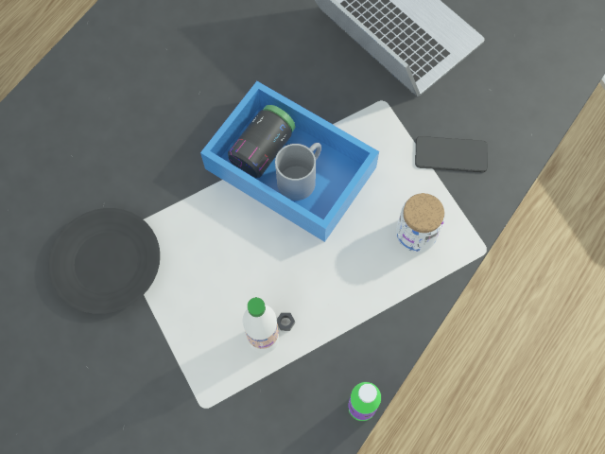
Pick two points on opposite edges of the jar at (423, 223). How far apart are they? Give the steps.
Physical size ≈ 8.3 cm
Edges: (400, 214), (440, 231)
Size in the image = √((440 - 400)² + (231 - 214)²) = 43 px
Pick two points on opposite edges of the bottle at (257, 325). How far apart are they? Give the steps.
Physical size ≈ 5.8 cm
Edges: (243, 328), (276, 322)
Size in the image = √((276 - 243)² + (328 - 322)²) = 34 px
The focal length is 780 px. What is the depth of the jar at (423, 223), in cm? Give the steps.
Distance from the camera = focal length × physical size / size in the image = 780 × 8.3 / 43 = 150.6 cm
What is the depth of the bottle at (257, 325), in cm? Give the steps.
Distance from the camera = focal length × physical size / size in the image = 780 × 5.8 / 34 = 133.1 cm
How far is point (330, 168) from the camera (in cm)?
164.3
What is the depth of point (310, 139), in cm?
166.9
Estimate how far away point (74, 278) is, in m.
1.557
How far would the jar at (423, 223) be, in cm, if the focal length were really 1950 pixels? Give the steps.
Distance from the camera = focal length × physical size / size in the image = 1950 × 8.3 / 43 = 376.4 cm
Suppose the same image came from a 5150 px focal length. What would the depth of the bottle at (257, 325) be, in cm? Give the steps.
Distance from the camera = focal length × physical size / size in the image = 5150 × 5.8 / 34 = 878.5 cm
